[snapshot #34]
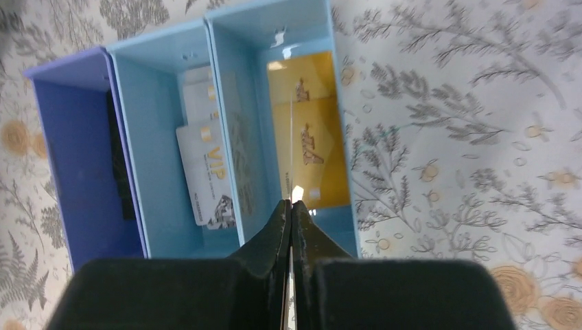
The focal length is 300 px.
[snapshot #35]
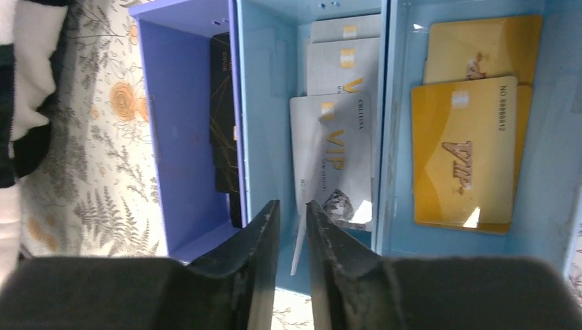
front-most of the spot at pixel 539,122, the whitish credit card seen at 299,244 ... the spot at pixel 539,122
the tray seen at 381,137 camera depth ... 135 mm
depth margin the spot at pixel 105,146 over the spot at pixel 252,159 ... 163 mm
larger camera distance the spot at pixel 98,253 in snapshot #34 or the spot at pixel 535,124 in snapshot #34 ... the spot at pixel 98,253 in snapshot #34
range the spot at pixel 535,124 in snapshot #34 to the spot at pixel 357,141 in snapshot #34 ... 126 mm
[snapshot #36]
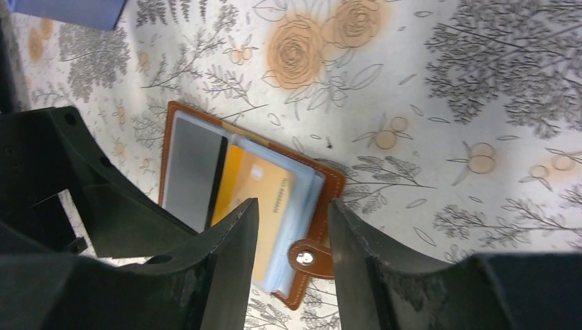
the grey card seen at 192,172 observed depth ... 229 mm
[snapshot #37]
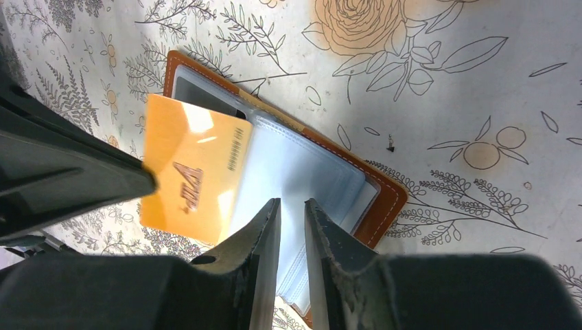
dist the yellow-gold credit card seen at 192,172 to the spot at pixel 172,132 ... 24 mm
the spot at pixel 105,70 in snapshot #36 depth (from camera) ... 290 mm
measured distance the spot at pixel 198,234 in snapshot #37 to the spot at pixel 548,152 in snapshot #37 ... 171 mm
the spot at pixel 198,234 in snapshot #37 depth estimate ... 180 mm
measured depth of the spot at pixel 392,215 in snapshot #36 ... 168 mm
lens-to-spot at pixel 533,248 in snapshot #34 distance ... 219 mm
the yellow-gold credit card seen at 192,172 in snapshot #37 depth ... 162 mm
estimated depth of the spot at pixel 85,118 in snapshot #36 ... 322 mm
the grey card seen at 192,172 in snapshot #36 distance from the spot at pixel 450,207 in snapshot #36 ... 178 mm
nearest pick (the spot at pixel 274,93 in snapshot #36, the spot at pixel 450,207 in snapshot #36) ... the spot at pixel 450,207 in snapshot #36
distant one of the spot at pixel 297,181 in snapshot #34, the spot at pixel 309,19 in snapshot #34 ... the spot at pixel 297,181 in snapshot #34
